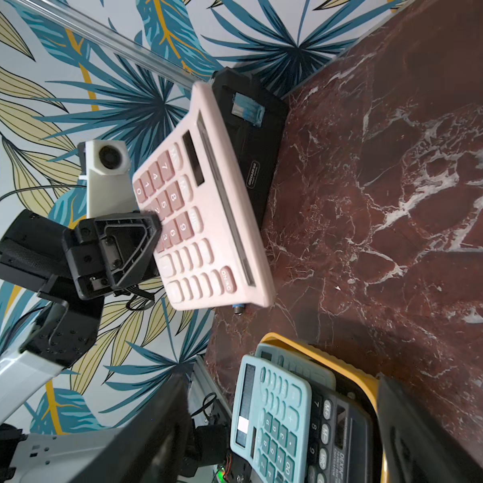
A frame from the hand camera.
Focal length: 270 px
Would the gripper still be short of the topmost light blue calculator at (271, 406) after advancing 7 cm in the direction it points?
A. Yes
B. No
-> A. Yes
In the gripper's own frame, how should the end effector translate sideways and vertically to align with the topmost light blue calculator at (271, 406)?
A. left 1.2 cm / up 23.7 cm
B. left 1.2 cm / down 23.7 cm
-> B. left 1.2 cm / down 23.7 cm
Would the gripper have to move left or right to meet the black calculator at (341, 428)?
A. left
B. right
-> B. right
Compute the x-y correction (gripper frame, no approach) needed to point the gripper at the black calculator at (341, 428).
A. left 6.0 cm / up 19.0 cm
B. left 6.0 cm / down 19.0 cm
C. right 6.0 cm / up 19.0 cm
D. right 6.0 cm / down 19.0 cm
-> D. right 6.0 cm / down 19.0 cm
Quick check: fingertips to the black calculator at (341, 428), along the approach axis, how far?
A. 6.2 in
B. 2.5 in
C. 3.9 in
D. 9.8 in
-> C. 3.9 in
